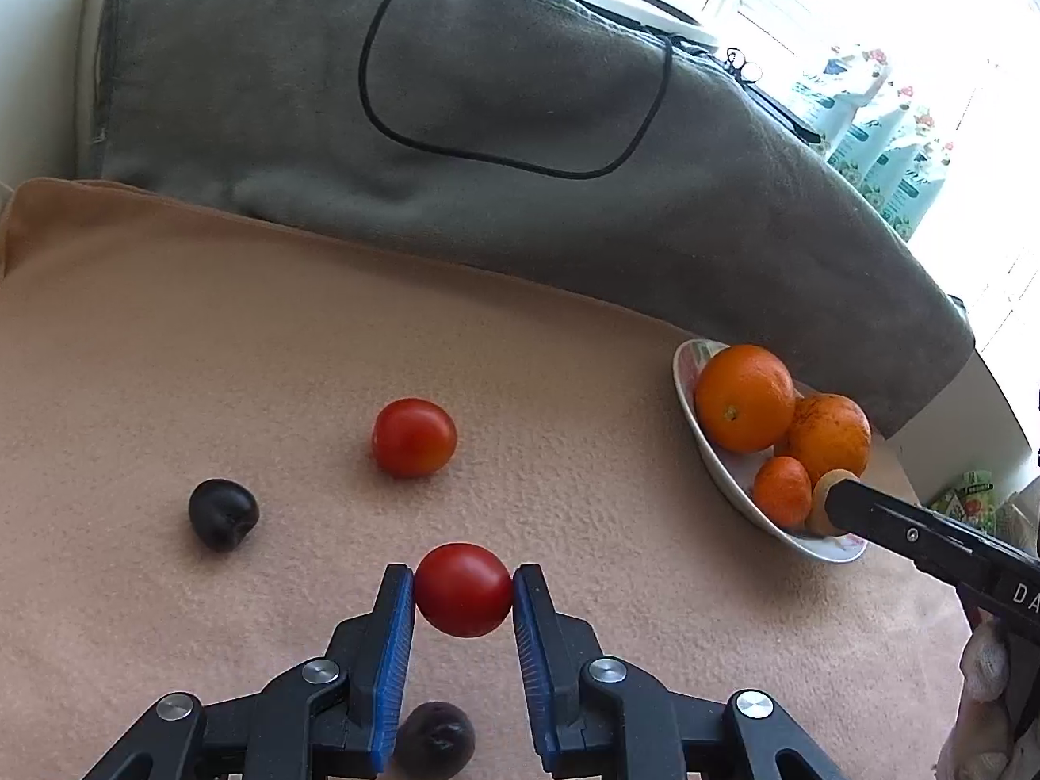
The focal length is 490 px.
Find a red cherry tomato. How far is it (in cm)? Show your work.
Position in the image: (462, 590)
Edge pixels: (463, 543), (463, 636)
Apparent size = 636 − 543 = 93 px
True size ≈ 2.3 cm
Depth = focal length × true size / apparent size = 490 × 2.3 / 93 = 12.1 cm
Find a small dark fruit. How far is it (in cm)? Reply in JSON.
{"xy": [219, 507], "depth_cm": 14.0}
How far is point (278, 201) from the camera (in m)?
0.249
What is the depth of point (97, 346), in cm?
17.5
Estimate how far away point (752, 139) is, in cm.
20.9
